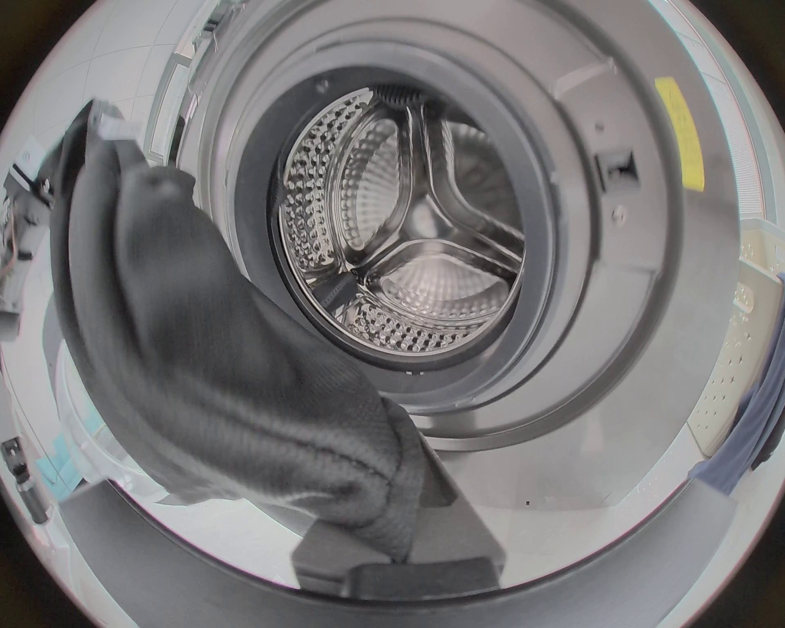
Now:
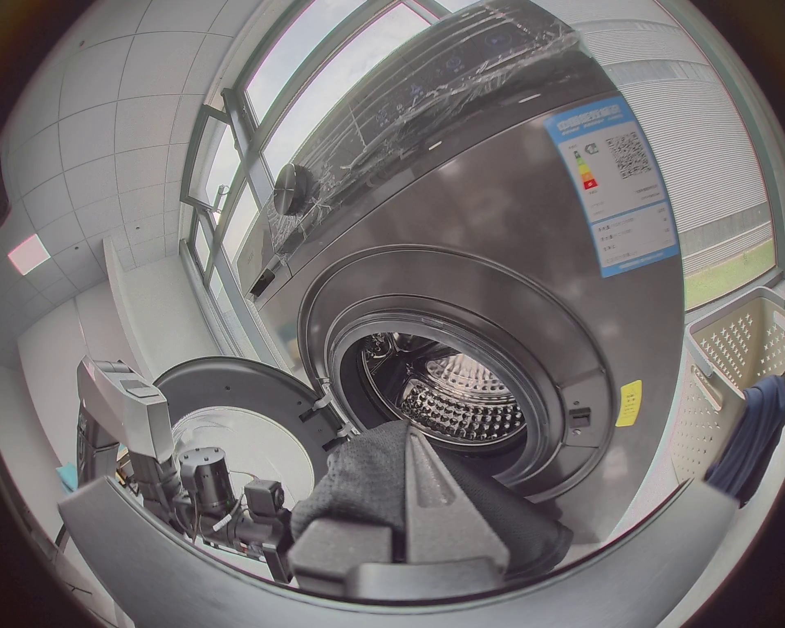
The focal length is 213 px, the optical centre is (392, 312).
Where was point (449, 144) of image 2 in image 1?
out of view
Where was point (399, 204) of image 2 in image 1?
out of view
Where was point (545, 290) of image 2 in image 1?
out of view
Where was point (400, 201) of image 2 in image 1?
out of view
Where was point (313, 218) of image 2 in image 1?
out of view
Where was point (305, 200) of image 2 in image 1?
out of view
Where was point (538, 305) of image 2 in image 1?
out of view
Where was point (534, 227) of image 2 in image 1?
out of view
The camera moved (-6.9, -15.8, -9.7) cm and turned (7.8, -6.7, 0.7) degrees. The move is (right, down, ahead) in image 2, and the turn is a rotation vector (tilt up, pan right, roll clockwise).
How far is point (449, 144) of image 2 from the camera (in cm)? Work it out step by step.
Same point in image 1: out of view, so can't triangulate
Depth ≈ 12.0 cm
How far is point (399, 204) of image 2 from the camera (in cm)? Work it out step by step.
Same point in image 1: out of view, so can't triangulate
Depth ≈ 15.8 cm
